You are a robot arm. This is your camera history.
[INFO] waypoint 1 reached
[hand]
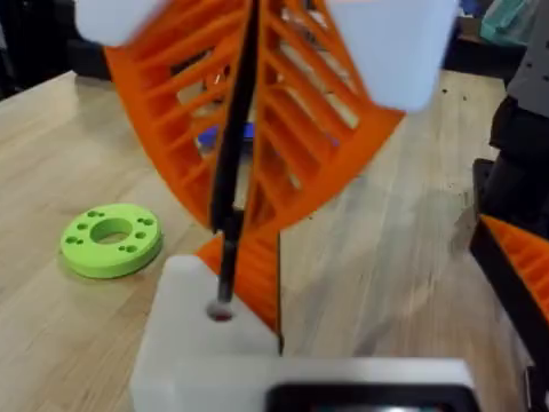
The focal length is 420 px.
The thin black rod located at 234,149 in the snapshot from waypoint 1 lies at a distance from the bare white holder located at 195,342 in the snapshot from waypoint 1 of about 2.4 in.
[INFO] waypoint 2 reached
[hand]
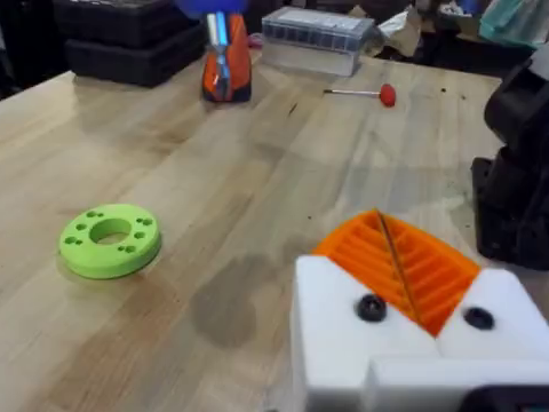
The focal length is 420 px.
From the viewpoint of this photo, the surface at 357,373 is 3.7 in away.
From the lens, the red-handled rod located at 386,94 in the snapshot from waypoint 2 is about 28.1 in away.
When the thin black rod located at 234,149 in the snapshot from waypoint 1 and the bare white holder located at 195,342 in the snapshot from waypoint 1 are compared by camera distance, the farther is the thin black rod.
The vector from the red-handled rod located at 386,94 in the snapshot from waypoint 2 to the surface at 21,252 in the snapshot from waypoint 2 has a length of 23.0 in.
